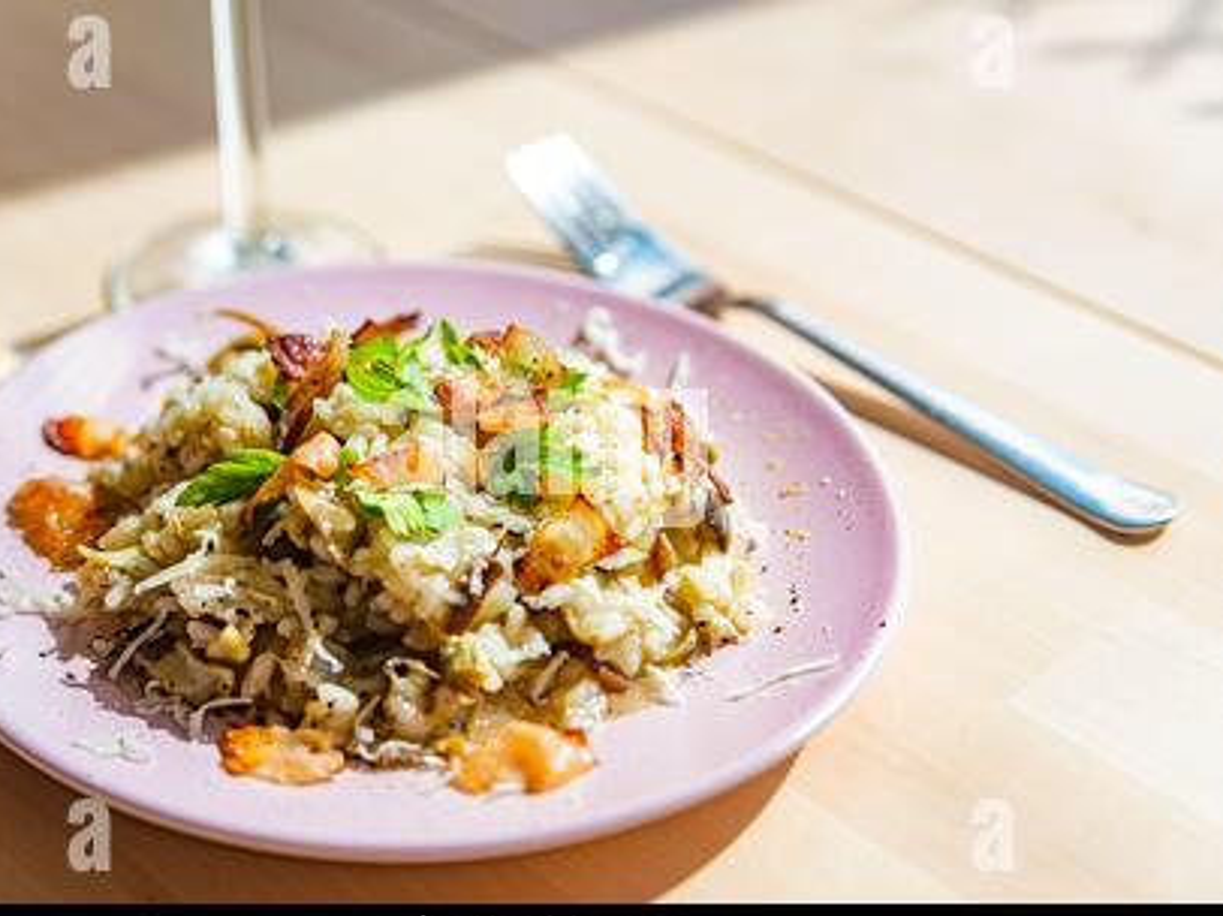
(1) When you look at this picture and think about how far things are from the camera, which would you say is nearer, the crispy bacon piece @ x=522, y=757 or the silver fork?
Solution: the crispy bacon piece
(2) Next, the distance between the crispy bacon piece @ x=522, y=757 and the silver fork @ x=694, y=287.
Solution: 24.8 cm
(3) So which is larger, the silver fork or else the crispy bacon piece @ x=522, y=757?
Solution: the silver fork
